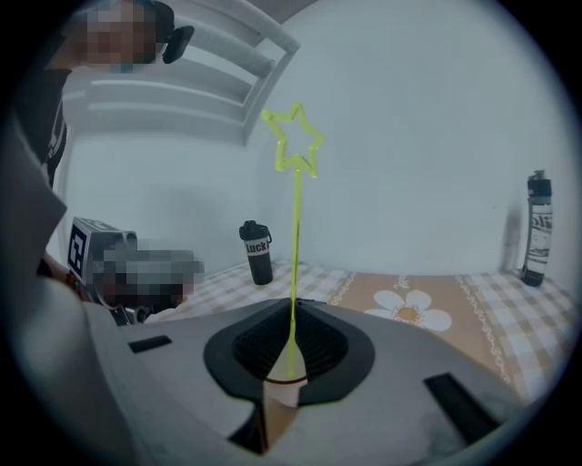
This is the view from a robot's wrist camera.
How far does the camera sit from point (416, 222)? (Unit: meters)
I'd estimate 0.306 m.
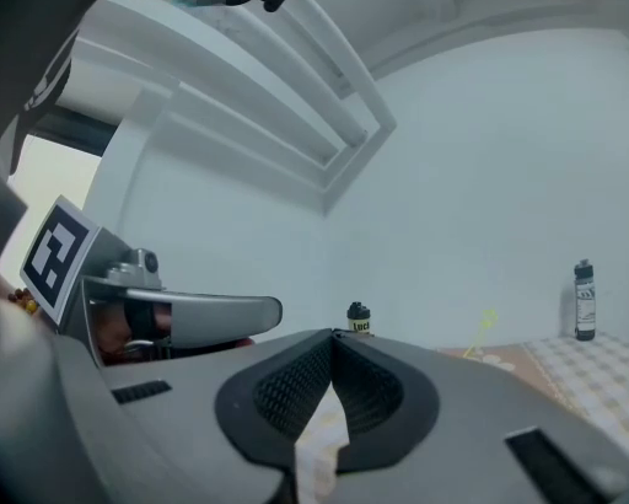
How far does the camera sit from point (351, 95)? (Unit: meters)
I'd estimate 1.116 m.
